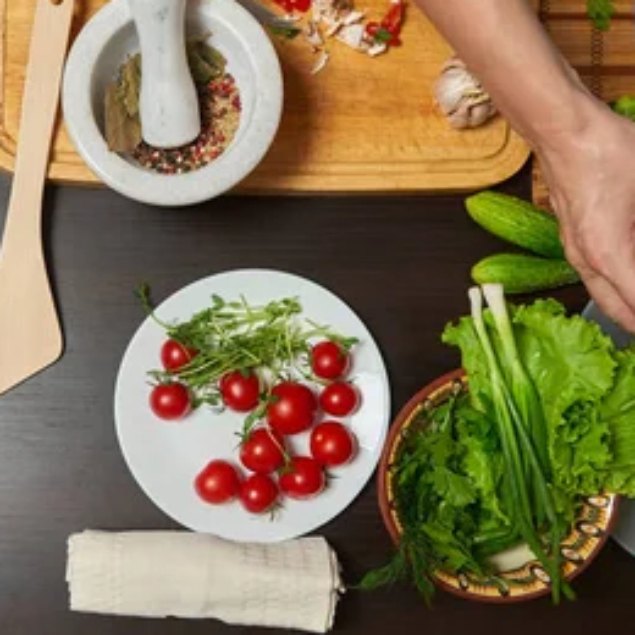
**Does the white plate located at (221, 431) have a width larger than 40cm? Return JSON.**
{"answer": false}

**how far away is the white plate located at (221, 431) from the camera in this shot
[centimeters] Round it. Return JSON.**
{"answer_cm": 109}

